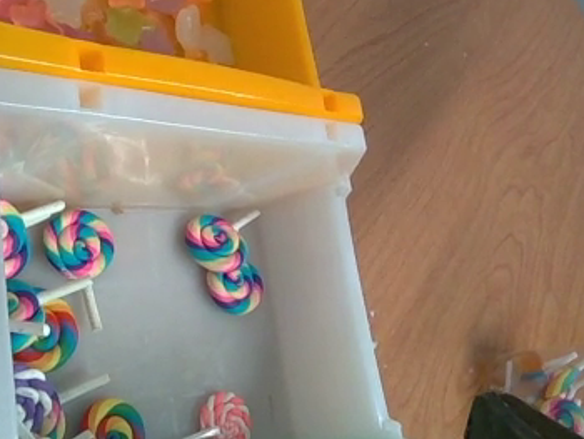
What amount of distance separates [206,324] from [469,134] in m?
0.27

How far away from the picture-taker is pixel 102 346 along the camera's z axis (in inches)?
8.75

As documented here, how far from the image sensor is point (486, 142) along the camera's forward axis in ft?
1.54

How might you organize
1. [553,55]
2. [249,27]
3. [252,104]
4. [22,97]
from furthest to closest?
[553,55]
[249,27]
[252,104]
[22,97]

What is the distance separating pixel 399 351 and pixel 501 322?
107 millimetres

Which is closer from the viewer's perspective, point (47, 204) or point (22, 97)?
point (22, 97)

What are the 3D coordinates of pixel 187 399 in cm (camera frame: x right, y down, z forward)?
(-3.9, 6.7, 24.1)

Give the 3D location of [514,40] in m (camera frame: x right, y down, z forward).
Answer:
(0.181, -0.146, 0.549)

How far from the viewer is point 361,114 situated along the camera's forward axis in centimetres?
23.2

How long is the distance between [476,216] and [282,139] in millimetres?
258

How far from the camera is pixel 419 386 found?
347mm

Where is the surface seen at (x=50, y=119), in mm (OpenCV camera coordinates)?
(-58, -24, 152)

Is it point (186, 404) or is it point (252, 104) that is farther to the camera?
point (186, 404)

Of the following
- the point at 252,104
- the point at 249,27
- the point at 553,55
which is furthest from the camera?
the point at 553,55

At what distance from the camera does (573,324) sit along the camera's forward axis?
0.49m

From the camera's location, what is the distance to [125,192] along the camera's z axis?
22.6 centimetres

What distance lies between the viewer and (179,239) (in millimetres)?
257

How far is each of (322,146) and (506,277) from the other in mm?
261

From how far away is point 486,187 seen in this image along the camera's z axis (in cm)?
45.1

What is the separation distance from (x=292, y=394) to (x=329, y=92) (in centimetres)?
12.7

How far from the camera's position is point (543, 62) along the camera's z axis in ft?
1.90

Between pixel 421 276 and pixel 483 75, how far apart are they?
19.5cm
